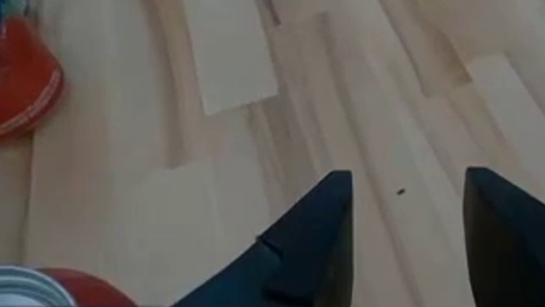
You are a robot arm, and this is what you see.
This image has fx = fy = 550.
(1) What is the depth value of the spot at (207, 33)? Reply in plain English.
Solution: Depth: 0.330 m.
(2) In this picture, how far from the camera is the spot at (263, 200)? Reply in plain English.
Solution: That's 0.260 m.
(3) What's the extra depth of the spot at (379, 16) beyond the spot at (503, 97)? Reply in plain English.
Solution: 0.047 m more distance.
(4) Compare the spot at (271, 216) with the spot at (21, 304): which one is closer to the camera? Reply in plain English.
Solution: The spot at (21, 304) is nearer the lens.
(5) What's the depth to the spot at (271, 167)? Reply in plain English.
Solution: 0.269 m or so.
